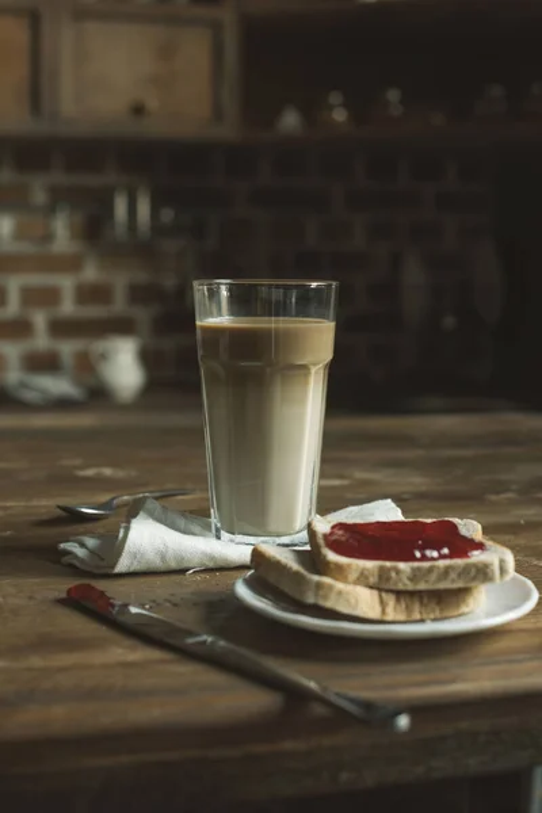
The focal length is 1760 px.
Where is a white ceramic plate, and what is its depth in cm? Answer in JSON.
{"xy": [352, 628], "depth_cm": 89.1}
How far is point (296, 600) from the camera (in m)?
0.933
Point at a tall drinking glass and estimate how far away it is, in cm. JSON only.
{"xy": [264, 399], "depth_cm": 113.0}
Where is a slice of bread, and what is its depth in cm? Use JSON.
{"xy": [355, 596], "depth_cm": 90.2}
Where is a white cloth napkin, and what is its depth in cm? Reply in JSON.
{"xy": [183, 542], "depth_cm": 105.0}
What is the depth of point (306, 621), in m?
0.897
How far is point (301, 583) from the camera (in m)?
0.911
